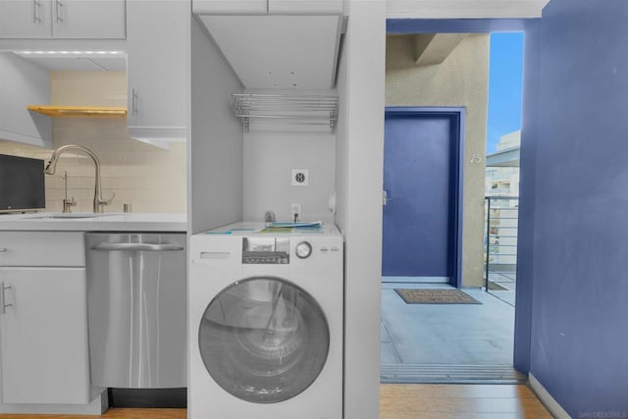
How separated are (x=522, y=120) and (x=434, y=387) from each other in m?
1.68

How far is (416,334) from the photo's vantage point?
2656mm

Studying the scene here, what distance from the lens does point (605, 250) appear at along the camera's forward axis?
1356 mm

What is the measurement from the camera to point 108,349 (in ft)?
5.31

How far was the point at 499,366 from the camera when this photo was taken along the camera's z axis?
2156 mm

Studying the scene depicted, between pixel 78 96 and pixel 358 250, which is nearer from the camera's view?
pixel 358 250

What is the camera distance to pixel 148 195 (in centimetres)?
234

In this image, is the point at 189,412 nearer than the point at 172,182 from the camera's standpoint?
Yes

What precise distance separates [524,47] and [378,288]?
1781mm

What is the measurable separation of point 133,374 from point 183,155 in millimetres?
1374

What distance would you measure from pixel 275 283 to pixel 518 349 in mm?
1722

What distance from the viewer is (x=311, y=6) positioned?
4.42 ft

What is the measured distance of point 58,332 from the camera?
5.24ft

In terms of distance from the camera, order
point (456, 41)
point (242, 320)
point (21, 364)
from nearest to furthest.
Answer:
point (242, 320), point (21, 364), point (456, 41)

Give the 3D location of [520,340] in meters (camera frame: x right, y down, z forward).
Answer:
(1.27, 0.81, 2.08)

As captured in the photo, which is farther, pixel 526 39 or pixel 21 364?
pixel 526 39

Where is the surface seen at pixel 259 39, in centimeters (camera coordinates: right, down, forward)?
(-25, -78, 154)

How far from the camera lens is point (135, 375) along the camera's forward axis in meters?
1.63

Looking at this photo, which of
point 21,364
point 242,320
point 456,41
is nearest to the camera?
point 242,320

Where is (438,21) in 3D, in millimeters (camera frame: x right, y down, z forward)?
(728, -1105, 1975)

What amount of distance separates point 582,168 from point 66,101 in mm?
3024

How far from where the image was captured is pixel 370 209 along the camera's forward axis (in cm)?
135

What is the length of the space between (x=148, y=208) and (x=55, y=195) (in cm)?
64
